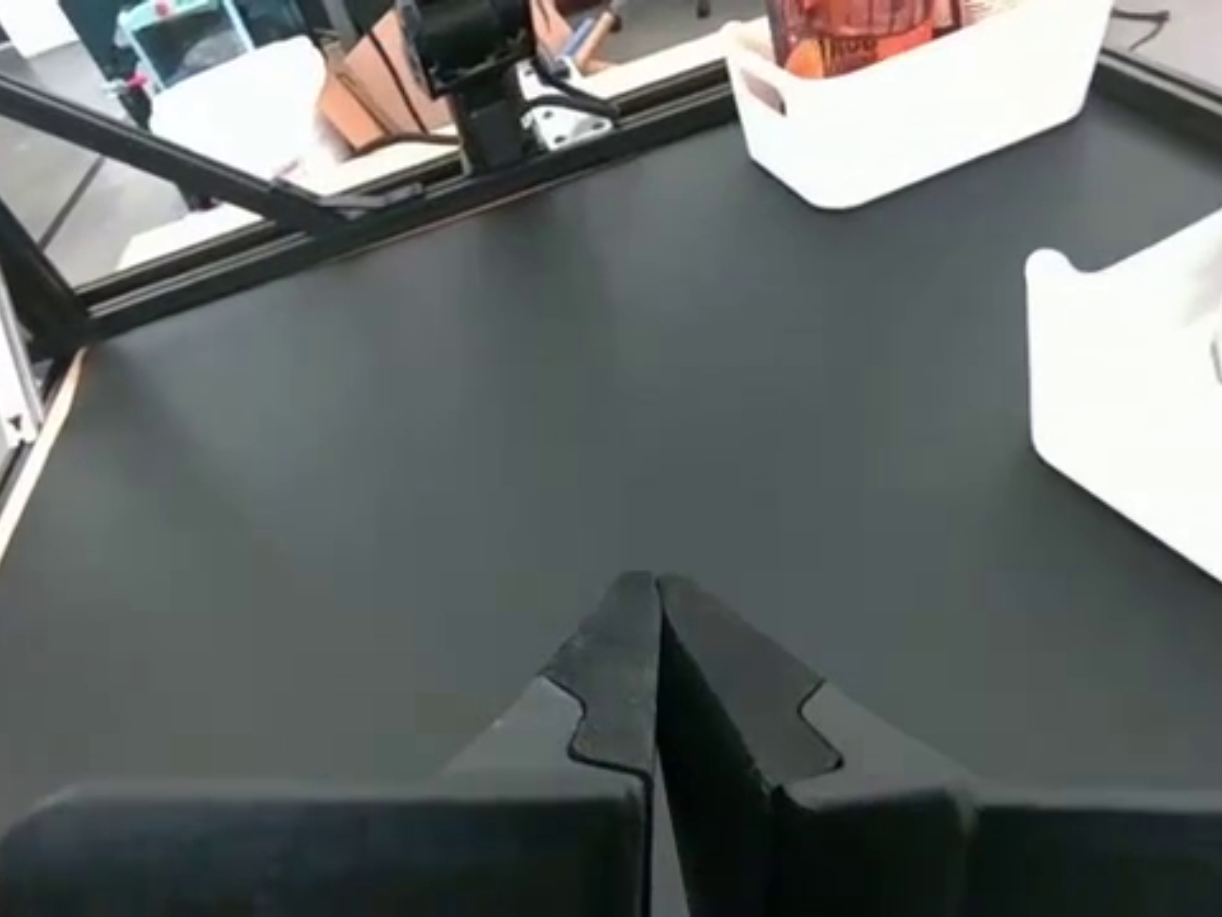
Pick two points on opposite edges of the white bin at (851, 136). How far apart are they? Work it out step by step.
True span ≈ 20.4 cm
Opposite edges: (740, 119), (1085, 93)
Span in the image = √((1085 − 740)² + (119 − 93)²) = 346 px
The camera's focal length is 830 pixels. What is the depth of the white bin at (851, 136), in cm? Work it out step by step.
Distance = focal length × true span / span in the image = 830 × 20.4 / 346 = 48.9 cm
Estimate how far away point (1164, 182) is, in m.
0.434
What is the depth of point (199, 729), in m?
0.343
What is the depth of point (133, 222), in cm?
314.6
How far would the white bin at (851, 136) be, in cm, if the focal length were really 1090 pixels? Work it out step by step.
Distance = focal length × true span / span in the image = 1090 × 20.4 / 346 = 64.3 cm
